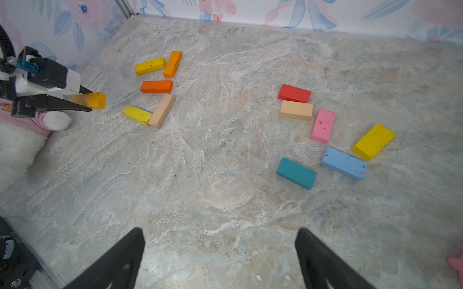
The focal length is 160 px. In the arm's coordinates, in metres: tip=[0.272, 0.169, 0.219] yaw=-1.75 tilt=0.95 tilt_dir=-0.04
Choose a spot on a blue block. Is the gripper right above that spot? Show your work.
Blue block: at (291, 171)
Where the gripper would land: (244, 235)
Offset right in the image ≈ 0.089 m
Offset up in the image ≈ 0.096 m
Image right, in the arm's axes = (cos(yaw), sin(yaw)) = (cos(-1.75), sin(-1.75)) = (-0.178, -0.984)
Image up, in the arm's axes = (-sin(yaw), cos(yaw)) = (0.984, -0.178)
Move = offset right × image right + offset up × image up = 0.089 × (-0.178, -0.984) + 0.096 × (0.984, -0.178) = (0.079, -0.105) m
Target = tip + move = (0.272, 0.169) + (0.079, -0.105) = (0.351, 0.064) m
Distance to move = √(0.079² + (-0.105)²) = 0.131 m
Lined up (within 0.02 m)? 0.131 ≥ 0.02, so no
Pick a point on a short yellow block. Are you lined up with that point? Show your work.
Short yellow block: at (380, 135)
Where the gripper would land: (244, 235)
Offset right in the image ≈ 0.243 m
Offset up in the image ≈ 0.147 m
Image right, in the arm's axes = (cos(yaw), sin(yaw)) = (cos(-1.75), sin(-1.75)) = (-0.178, -0.984)
Image up, in the arm's axes = (-sin(yaw), cos(yaw)) = (0.984, -0.178)
Move = offset right × image right + offset up × image up = 0.243 × (-0.178, -0.984) + 0.147 × (0.984, -0.178) = (0.101, -0.265) m
Target = tip + move = (0.272, 0.169) + (0.101, -0.265) = (0.373, -0.096) m
Distance to move = √(0.101² + (-0.265)²) = 0.284 m
Lined up (within 0.02 m)? 0.284 ≥ 0.02, so no
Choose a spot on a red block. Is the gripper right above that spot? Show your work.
Red block: at (291, 93)
Where the gripper would land: (244, 235)
Offset right in the image ≈ 0.116 m
Offset up in the image ≈ 0.256 m
Image right, in the arm's axes = (cos(yaw), sin(yaw)) = (cos(-1.75), sin(-1.75)) = (-0.178, -0.984)
Image up, in the arm's axes = (-sin(yaw), cos(yaw)) = (0.984, -0.178)
Move = offset right × image right + offset up × image up = 0.116 × (-0.178, -0.984) + 0.256 × (0.984, -0.178) = (0.231, -0.160) m
Target = tip + move = (0.272, 0.169) + (0.231, -0.160) = (0.503, 0.009) m
Distance to move = √(0.231² + (-0.160)²) = 0.281 m
Lined up (within 0.02 m)? 0.281 ≥ 0.02, so no
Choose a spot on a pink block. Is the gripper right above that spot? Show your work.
Pink block: at (320, 134)
Where the gripper would land: (244, 235)
Offset right in the image ≈ 0.151 m
Offset up in the image ≈ 0.157 m
Image right, in the arm's axes = (cos(yaw), sin(yaw)) = (cos(-1.75), sin(-1.75)) = (-0.178, -0.984)
Image up, in the arm's axes = (-sin(yaw), cos(yaw)) = (0.984, -0.178)
Move = offset right × image right + offset up × image up = 0.151 × (-0.178, -0.984) + 0.157 × (0.984, -0.178) = (0.128, -0.177) m
Target = tip + move = (0.272, 0.169) + (0.128, -0.177) = (0.400, -0.008) m
Distance to move = √(0.128² + (-0.177)²) = 0.218 m
Lined up (within 0.02 m)? 0.218 ≥ 0.02, so no
